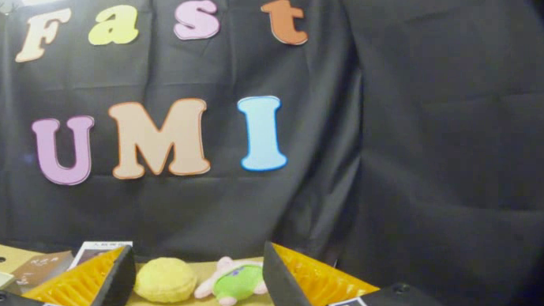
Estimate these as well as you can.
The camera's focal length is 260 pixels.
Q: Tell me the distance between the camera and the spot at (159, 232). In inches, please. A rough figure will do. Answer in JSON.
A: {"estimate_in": 37}
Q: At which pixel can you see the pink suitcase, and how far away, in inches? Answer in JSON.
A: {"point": null, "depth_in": null}
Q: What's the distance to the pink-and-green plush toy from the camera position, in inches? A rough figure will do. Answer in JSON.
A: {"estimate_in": 22}
